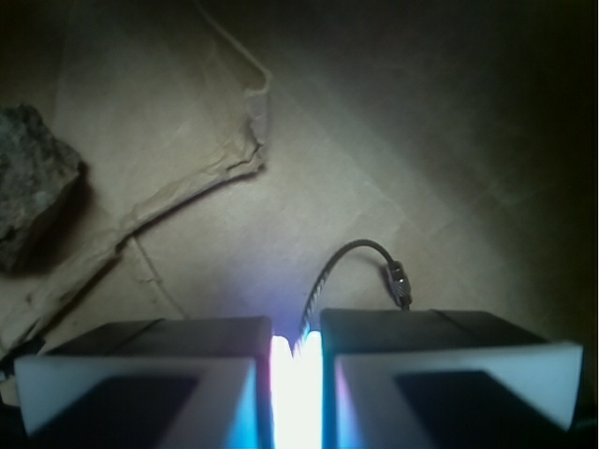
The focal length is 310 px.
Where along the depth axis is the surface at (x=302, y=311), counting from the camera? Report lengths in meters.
Somewhere near 0.081 meters.
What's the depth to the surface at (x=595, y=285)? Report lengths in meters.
Somewhere near 0.079 meters.
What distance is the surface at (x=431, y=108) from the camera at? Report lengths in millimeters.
79 millimeters or so.
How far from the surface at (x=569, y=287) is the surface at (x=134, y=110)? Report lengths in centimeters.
approx 13.1 centimeters
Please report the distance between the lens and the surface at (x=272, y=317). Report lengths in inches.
I'd say 3.2 inches.
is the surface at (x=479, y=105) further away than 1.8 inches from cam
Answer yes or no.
Yes.
